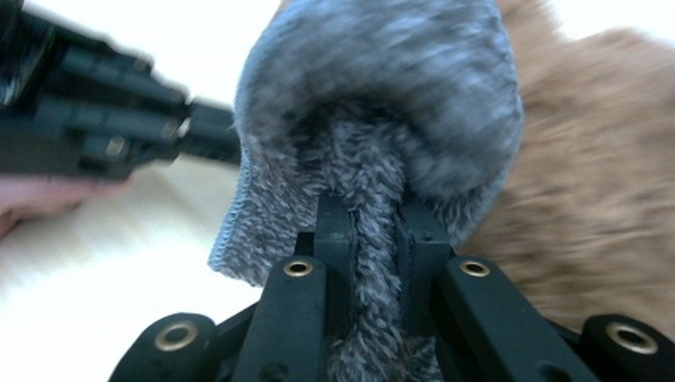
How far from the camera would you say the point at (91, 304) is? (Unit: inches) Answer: About 7.2 inches.
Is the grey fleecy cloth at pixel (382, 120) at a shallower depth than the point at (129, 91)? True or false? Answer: True.
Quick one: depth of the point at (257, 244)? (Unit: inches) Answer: That's 4.1 inches.
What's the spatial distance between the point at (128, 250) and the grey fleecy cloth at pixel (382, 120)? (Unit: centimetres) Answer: It comes to 17.5 centimetres.
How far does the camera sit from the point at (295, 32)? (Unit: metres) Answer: 0.080 metres from the camera.
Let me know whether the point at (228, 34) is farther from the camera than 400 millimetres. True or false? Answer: False.
